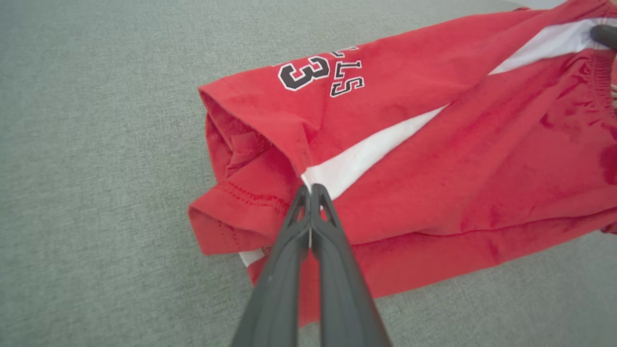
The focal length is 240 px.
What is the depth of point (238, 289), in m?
0.11
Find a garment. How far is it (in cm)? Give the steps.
Position in the image: (446, 121)
Opposite edges: (384, 38), (444, 278)
Size in pixels = sqrt((444 - 384)^2 + (278 - 38)^2) = 247 px
Physical size: about 15.9 cm
Distance from the camera = focal length * physical size / size in pixels = 240 * 15.9 / 247 = 15.4 cm
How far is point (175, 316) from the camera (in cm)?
10.4
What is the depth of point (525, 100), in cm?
17.8
